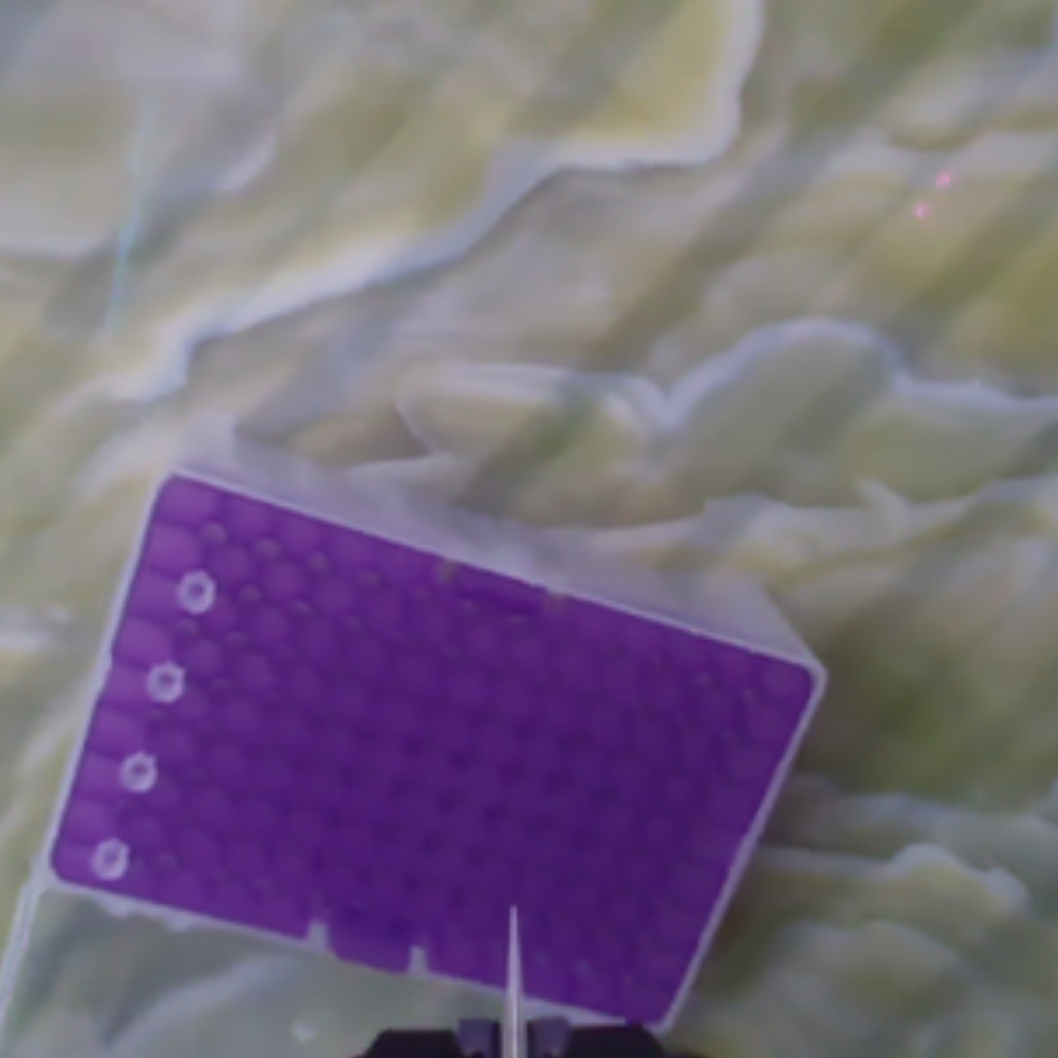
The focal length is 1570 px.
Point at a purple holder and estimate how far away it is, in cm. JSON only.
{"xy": [410, 745], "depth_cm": 27.7}
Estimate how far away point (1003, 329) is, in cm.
30.6
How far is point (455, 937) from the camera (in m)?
0.293
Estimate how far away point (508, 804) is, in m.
0.283
